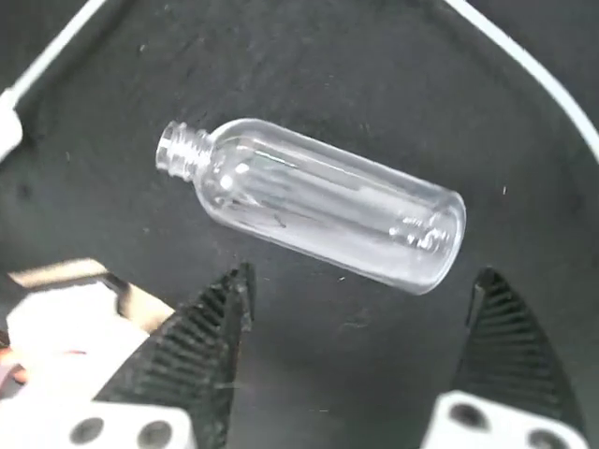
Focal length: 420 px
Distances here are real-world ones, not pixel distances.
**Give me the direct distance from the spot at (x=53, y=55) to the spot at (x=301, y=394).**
205 mm or so.

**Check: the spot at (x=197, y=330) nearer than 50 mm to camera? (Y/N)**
N.

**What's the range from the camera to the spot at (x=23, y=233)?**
It's roughly 211 mm from the lens.

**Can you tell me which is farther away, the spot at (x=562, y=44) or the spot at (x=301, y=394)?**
The spot at (x=301, y=394) is the farther one.

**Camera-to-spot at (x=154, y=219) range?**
The spot at (x=154, y=219) sits about 196 mm away.

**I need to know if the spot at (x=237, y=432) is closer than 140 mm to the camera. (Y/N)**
N.

